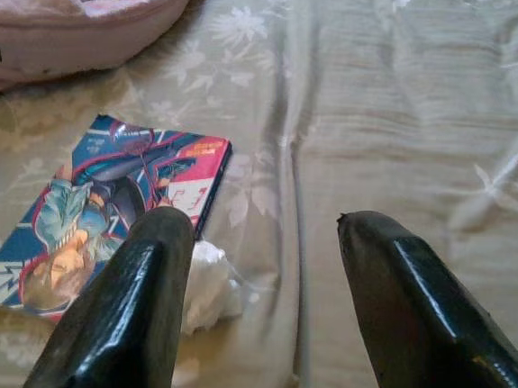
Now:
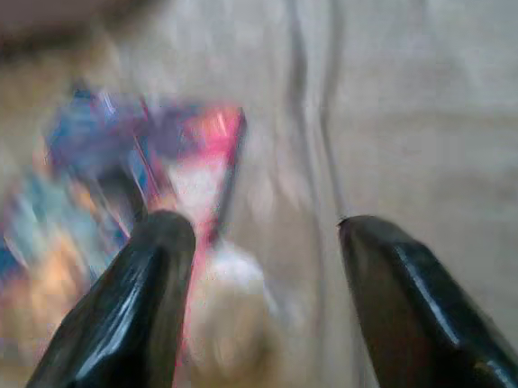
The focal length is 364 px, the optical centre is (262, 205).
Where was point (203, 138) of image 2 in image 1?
[195, 160]
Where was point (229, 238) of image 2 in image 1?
[207, 238]
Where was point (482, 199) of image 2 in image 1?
[417, 218]
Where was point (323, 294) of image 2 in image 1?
[277, 282]
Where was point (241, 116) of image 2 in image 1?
[228, 144]
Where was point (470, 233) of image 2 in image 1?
hidden
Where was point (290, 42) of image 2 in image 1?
[275, 90]
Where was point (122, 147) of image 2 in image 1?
[131, 164]
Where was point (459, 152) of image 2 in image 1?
[403, 181]
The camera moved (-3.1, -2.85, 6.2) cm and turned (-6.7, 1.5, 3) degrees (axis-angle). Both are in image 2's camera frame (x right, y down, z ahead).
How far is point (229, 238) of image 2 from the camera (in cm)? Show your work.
Match in image 1: (207, 238)
Lens distortion: small
Without the rotation = (207, 238) rotated by (6.7, -1.5, -3) degrees = (198, 198)
Disparity in y = 198 - 238 = -40 px
Pixels from centre = 198 - 205 = -7 px
Depth = (focal length · move down - pixels from centre · move ahead) / disparity = (364 · (-2.85) - (-7) · 6.2) / (-40) = (-1037.4 - (-43.4)) / (-40) = -994 / (-40) = 24.9 cm
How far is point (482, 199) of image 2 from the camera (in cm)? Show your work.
Match in image 1: (417, 218)
Lens distortion: small
Without the rotation = (417, 218) rotated by (6.7, -1.5, -3) degrees = (406, 168)
Disparity in x = 406 - 482 = -76 px
Pixels from centre = 406 - 262 = 144 px
Depth = (focal length · move right - pixels from centre · move ahead) / disparity = (364 · (-3.1) - 144 · 6.2) / (-76) = (-1128.4 - 892.8) / (-76) = -2021.2 / (-76) = 26.6 cm
